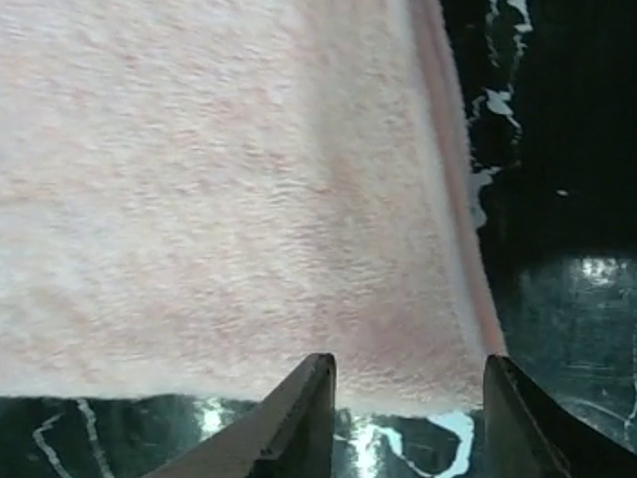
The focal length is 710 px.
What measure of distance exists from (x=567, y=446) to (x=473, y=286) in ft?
0.231

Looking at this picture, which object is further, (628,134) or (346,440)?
(346,440)

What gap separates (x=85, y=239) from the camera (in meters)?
0.189

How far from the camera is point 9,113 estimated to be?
182mm

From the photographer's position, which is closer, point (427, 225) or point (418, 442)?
point (427, 225)

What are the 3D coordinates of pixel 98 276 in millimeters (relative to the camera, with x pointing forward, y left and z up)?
(192, 56, -10)

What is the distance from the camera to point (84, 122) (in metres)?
0.175

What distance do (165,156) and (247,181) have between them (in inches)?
0.80

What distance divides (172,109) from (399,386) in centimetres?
8.4

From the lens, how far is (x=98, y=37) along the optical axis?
0.164m

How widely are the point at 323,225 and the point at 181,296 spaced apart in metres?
0.045

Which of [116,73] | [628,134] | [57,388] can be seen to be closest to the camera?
[628,134]

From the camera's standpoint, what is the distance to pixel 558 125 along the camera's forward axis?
0.473ft

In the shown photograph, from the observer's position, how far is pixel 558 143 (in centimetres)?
14.6

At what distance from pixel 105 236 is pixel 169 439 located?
8.4 cm

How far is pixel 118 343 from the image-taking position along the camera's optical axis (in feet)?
0.654

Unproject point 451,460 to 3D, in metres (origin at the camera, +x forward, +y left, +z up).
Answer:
(0.198, -0.038, -0.064)

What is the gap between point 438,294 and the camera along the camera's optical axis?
0.530 ft

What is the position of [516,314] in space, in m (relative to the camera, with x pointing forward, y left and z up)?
(0.168, -0.048, -0.018)

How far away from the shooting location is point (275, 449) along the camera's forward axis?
95mm

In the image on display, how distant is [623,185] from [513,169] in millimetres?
24

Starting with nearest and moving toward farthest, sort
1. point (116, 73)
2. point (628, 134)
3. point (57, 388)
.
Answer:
point (628, 134), point (116, 73), point (57, 388)
